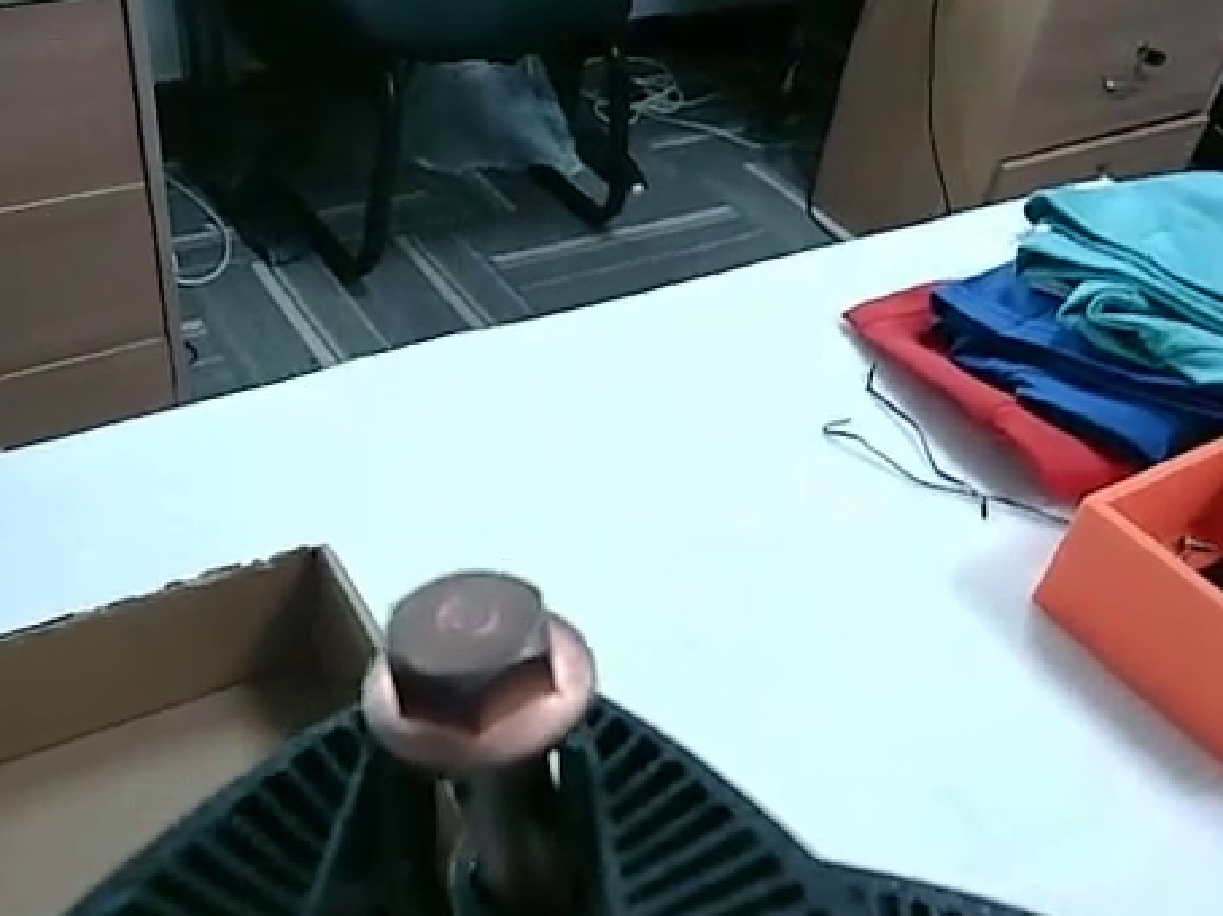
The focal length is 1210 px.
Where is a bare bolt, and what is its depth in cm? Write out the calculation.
Pixel: (467, 639)
Opposite edges: (386, 661), (547, 645)
Size in pixels = √((547 − 386)² + (661 − 645)²) = 162 px
Real size ≈ 1.5 cm
Depth = focal length × real size / size in pixels = 1210 × 1.5 / 162 = 11.2 cm
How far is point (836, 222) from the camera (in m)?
2.457
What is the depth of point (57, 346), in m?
1.585
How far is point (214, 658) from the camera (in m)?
0.398
